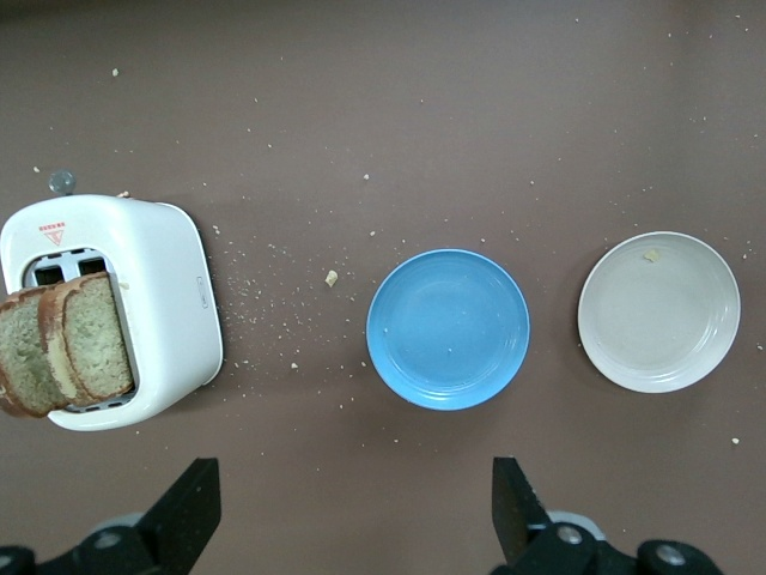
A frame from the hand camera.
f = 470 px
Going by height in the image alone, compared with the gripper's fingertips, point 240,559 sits lower.
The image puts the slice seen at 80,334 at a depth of 15 in.
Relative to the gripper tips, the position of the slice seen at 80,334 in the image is higher.
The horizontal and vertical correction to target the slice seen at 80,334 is 9 in left and 0 in up.
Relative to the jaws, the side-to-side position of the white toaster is 11 in left.
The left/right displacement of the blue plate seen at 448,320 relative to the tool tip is 3 in right.
